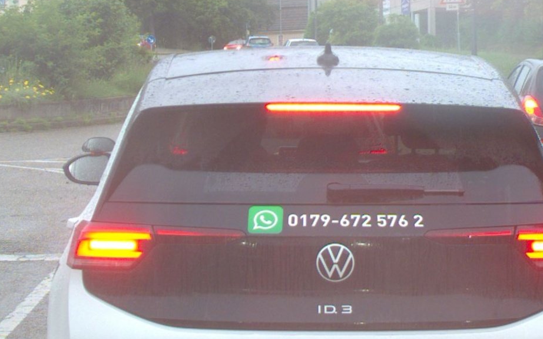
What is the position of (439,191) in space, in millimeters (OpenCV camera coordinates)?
(493, 64, 5910)

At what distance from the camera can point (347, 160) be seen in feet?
19.0

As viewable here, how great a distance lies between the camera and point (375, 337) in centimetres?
577

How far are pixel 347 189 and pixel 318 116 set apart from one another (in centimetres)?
24

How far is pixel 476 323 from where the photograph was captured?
574cm

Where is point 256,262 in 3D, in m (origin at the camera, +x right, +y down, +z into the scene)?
(-0.04, 0.26, 5.81)

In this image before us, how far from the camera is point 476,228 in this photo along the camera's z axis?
572 centimetres

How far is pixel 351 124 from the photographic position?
5955mm

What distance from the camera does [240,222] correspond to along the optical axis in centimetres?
581

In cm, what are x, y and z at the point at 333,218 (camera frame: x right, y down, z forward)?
(18, 14, 582)

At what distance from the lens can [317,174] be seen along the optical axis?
5820 mm

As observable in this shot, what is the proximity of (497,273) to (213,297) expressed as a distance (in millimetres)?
833

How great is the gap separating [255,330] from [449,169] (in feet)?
2.38

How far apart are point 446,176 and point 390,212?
19 cm

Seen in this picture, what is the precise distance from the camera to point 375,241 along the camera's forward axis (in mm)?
5770

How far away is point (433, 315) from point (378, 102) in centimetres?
63

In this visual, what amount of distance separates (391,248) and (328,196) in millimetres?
237

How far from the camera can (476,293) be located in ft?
19.1
